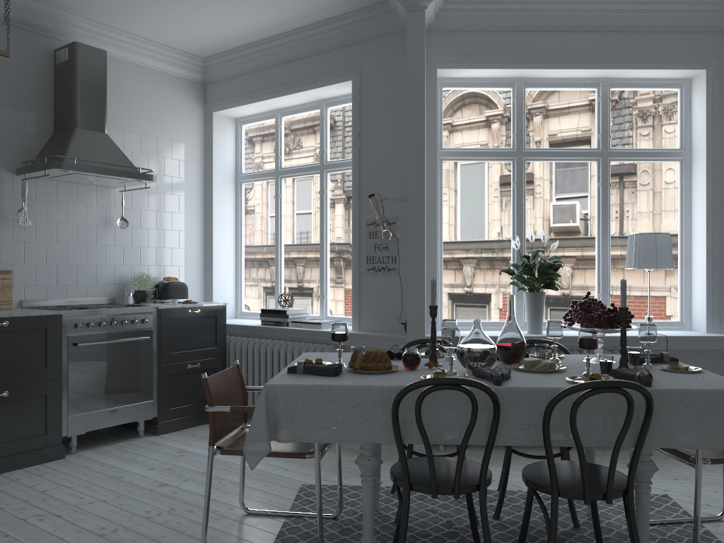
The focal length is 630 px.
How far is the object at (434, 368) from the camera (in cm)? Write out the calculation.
Opposite edges: (425, 363), (445, 374)
True size ≈ 10.9 cm
Size in the image = √((445 - 425)² + (374 - 363)²) = 23 px
Depth = focal length × true size / size in the image = 630 × 10.9 / 23 = 298.6 cm
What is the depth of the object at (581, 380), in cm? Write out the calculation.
Opposite edges: (566, 380), (612, 377)
True size ≈ 19.4 cm
Size in the image = √((612 - 566)² + (380 - 377)²) = 46 px
Depth = focal length × true size / size in the image = 630 × 19.4 / 46 = 265.7 cm
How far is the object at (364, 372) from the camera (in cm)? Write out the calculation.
Opposite edges: (346, 369), (399, 367)
True size ≈ 25.0 cm
Size in the image = √((399 - 346)² + (369 - 367)²) = 53 px
Depth = focal length × true size / size in the image = 630 × 25.0 / 53 = 297.2 cm
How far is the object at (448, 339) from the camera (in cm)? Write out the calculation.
Opposite edges: (448, 327), (450, 376)
True size ≈ 22.3 cm
Size in the image = √((450 - 448)² + (376 - 327)²) = 49 px
Depth = focal length × true size / size in the image = 630 × 22.3 / 49 = 286.7 cm
